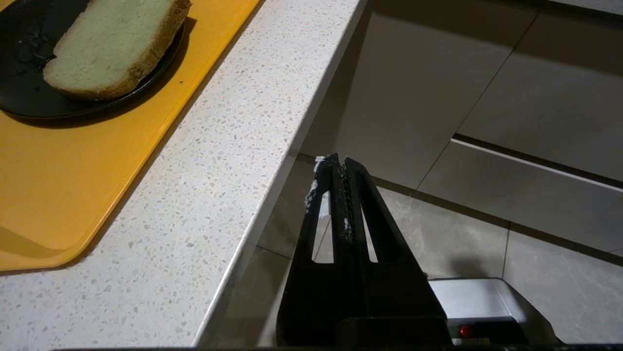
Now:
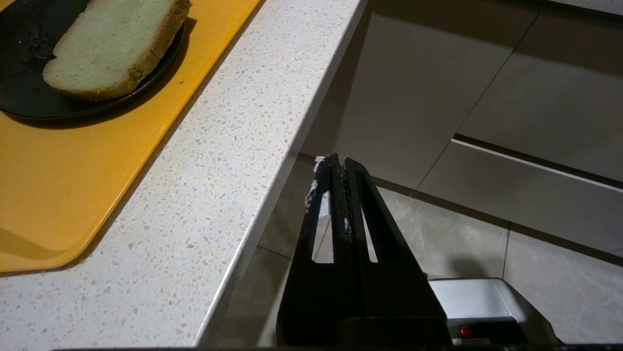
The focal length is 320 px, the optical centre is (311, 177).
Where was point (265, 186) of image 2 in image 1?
[264, 185]
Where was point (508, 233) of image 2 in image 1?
[508, 233]
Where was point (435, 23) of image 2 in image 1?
[435, 23]
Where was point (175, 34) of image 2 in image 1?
[175, 34]
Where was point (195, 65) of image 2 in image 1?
[195, 64]
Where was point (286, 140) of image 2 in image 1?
[285, 140]
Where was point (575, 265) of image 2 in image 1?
[575, 265]
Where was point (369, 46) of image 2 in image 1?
[368, 46]
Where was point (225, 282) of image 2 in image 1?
[225, 281]
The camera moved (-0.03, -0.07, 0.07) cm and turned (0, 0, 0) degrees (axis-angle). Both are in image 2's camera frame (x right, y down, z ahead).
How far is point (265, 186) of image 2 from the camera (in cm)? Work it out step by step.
In image 1: (264, 185)
Lens distortion: small
With the camera's turn undone = (264, 185) rotated by (0, 0, 0) degrees = (264, 185)
Parallax in x = 264 - 265 = -1 px, too small to triangulate
Estimated depth ≈ 26.7 cm
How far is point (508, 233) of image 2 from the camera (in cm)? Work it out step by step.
In image 1: (508, 233)
Lens distortion: small
With the camera's turn undone = (508, 233) rotated by (0, 0, 0) degrees = (508, 233)
Parallax in x = 508 - 508 = 0 px, too small to triangulate
Estimated depth ≈ 110.1 cm
